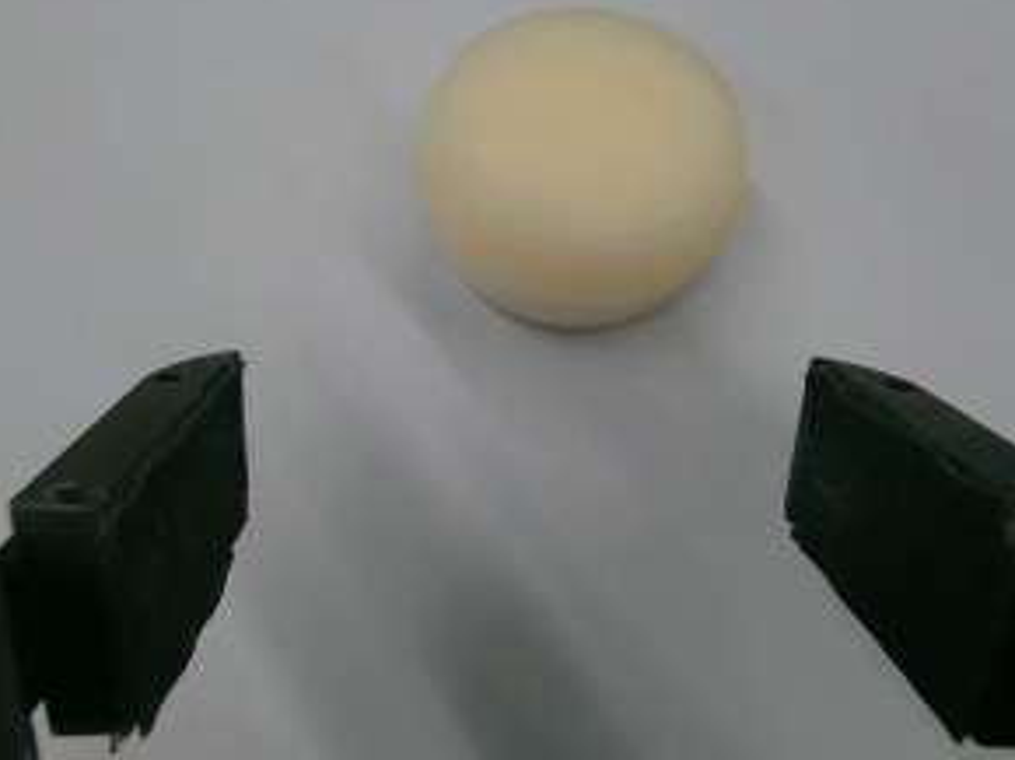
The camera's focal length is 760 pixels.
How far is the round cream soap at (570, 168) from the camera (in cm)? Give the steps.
Actual size ≈ 6.4 cm
Endpoints: (418, 168), (747, 168)
Size in pixels = 747 − 418 = 329 px
Depth = focal length × actual size ÷ size in pixels = 760 × 6.4 ÷ 329 = 14.8 cm
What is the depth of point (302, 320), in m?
0.17
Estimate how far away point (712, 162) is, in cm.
14.6
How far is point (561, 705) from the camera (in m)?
0.13
